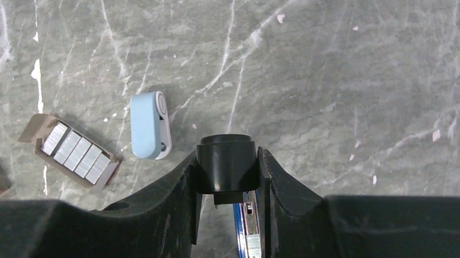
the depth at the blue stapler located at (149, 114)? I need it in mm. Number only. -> 243
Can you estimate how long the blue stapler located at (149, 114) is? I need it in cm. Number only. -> 6
